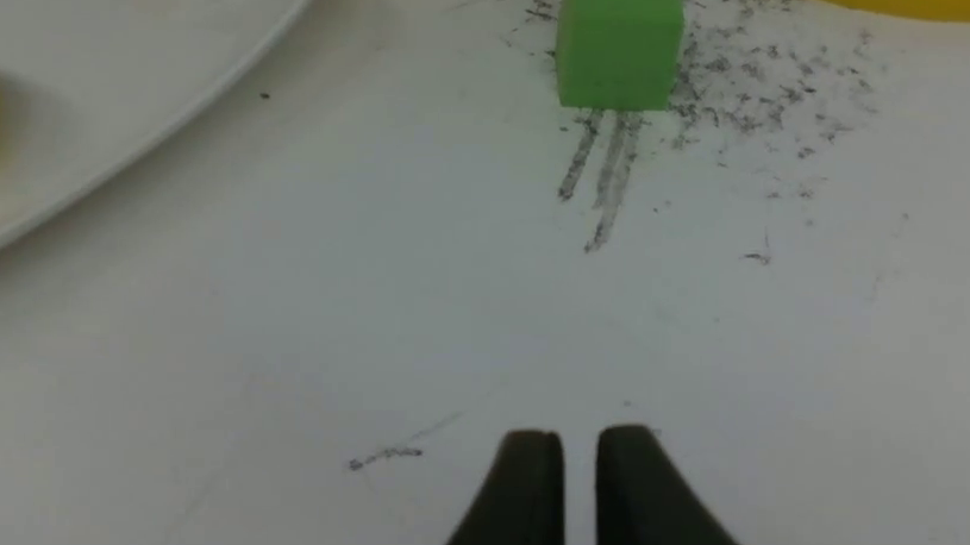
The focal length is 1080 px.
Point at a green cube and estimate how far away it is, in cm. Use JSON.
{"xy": [623, 6], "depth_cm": 32.7}
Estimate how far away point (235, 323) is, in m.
0.269
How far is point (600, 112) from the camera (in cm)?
34.3
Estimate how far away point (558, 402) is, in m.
0.260
